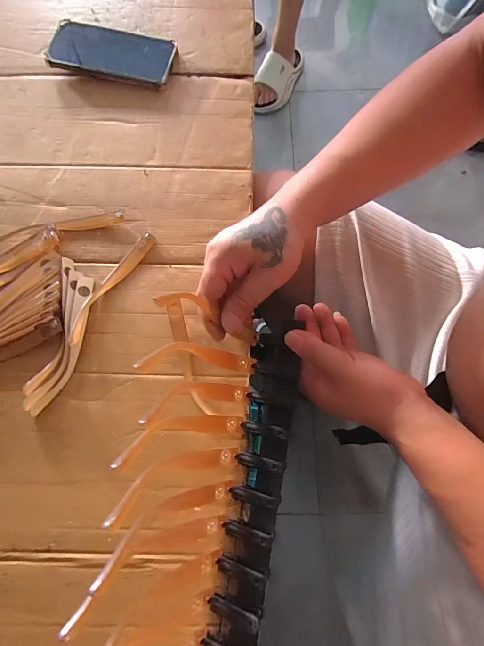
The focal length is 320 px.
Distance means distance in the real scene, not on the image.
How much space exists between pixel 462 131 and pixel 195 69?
1.115 ft

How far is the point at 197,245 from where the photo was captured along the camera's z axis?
1.166 ft

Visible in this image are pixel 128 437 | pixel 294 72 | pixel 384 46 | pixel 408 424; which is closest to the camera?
pixel 408 424

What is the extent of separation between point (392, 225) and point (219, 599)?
40.9cm

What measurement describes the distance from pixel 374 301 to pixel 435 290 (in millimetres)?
67

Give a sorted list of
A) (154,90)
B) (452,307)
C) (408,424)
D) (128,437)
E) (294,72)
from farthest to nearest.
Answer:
(294,72) → (154,90) → (452,307) → (128,437) → (408,424)

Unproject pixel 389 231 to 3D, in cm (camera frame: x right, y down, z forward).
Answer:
(17.1, -10.6, 36.6)

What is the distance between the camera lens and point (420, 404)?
0.26 m

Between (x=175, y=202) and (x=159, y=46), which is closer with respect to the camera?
(x=175, y=202)

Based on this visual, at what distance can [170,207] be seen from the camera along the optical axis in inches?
14.47

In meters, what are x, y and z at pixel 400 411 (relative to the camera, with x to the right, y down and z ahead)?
(0.125, 0.070, 0.249)

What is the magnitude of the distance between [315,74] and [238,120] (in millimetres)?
874

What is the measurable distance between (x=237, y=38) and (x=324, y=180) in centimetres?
32.5

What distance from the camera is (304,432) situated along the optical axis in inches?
30.32

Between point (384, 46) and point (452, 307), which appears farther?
point (384, 46)

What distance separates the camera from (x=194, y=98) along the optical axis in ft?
1.34

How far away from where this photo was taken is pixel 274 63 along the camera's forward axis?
0.88m

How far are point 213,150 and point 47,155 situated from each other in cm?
20.3

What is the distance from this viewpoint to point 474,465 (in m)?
0.22

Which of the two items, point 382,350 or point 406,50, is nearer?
point 382,350

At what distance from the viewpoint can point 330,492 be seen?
700mm

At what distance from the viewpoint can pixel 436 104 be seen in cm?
26.9

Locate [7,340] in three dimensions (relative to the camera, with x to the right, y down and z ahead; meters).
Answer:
(-0.235, 0.017, 0.317)
